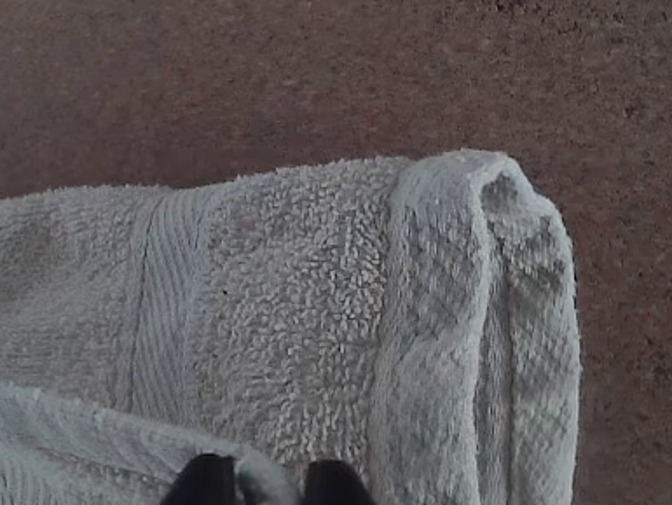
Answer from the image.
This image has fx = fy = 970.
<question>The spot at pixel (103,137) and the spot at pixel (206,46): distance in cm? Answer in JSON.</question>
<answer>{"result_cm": 3.9}</answer>
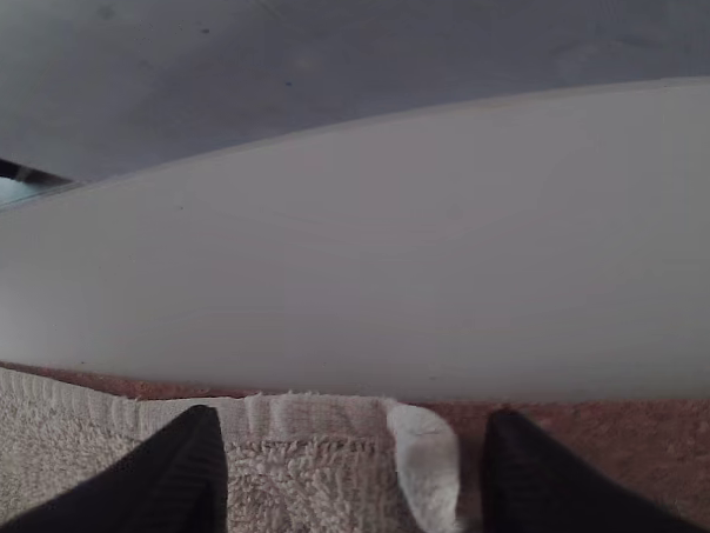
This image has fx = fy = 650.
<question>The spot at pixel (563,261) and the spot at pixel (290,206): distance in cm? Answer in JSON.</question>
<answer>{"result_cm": 6.2}</answer>
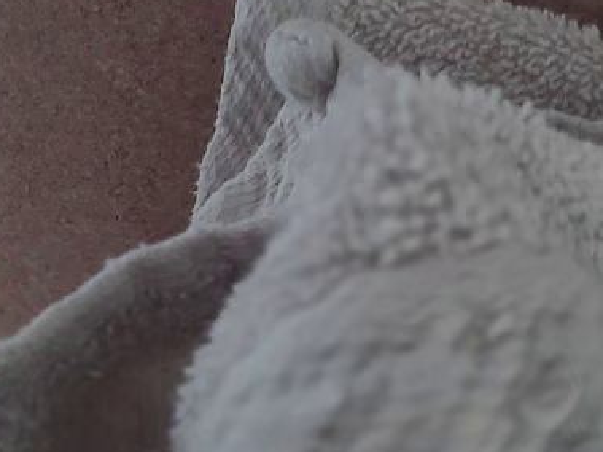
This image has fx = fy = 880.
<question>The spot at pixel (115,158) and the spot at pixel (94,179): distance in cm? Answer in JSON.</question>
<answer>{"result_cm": 0.8}</answer>
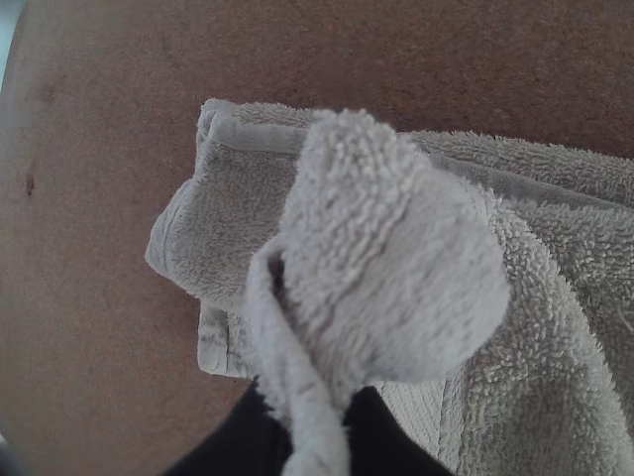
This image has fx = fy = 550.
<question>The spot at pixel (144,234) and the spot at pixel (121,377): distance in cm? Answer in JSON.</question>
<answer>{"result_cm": 8.5}</answer>
